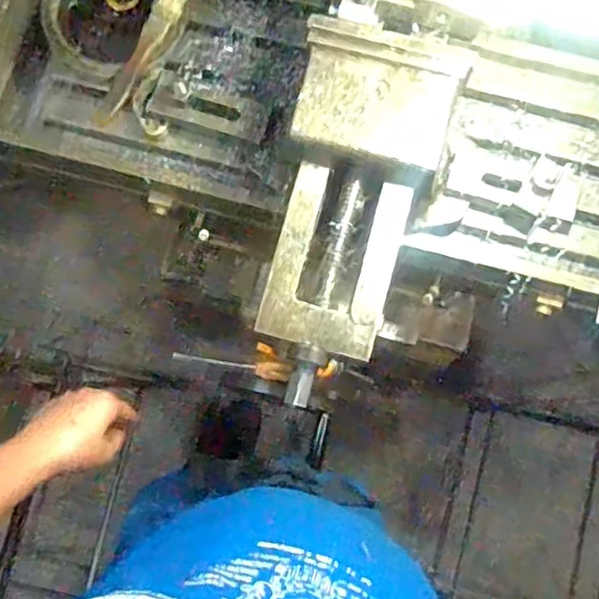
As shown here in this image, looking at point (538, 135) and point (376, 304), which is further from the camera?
point (538, 135)

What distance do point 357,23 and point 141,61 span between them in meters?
0.21

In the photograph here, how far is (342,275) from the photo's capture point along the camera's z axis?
51.7 centimetres

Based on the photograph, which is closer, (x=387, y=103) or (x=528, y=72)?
(x=387, y=103)

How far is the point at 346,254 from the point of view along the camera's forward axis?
518 mm

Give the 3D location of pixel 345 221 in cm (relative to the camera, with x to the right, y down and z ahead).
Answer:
(3.8, -6.5, 51.7)

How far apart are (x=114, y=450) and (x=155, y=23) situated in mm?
399

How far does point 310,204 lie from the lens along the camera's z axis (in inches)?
20.02

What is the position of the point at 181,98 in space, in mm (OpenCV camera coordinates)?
(-108, -184, 574)

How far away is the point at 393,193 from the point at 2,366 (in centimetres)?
65.3

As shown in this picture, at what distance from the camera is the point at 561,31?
2.136 ft

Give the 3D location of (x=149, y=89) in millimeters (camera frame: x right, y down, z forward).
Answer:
(-146, -204, 610)

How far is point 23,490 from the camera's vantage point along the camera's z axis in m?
0.48

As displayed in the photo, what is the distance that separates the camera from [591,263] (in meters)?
0.61

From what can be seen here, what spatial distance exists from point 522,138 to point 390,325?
27.9 centimetres

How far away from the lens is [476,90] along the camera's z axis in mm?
654

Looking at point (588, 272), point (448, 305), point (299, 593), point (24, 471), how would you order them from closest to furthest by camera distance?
point (299, 593) < point (24, 471) < point (588, 272) < point (448, 305)

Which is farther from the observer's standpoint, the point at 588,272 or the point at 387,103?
the point at 588,272

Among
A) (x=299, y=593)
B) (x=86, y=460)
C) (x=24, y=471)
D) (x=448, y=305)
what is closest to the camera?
(x=299, y=593)

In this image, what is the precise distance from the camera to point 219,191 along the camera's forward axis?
606mm

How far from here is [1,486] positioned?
46.7 centimetres

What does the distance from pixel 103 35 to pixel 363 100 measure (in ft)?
1.00
